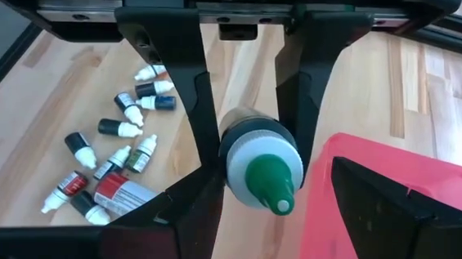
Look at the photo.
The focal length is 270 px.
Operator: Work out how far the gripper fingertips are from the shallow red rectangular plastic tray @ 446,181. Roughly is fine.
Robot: 32 cm
